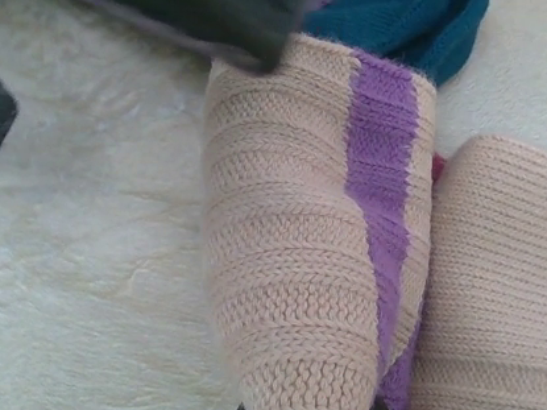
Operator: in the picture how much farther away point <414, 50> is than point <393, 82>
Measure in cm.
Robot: 3.4 cm.
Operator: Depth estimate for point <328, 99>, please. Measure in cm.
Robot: 9.5 cm.
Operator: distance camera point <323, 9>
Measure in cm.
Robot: 14.7 cm.
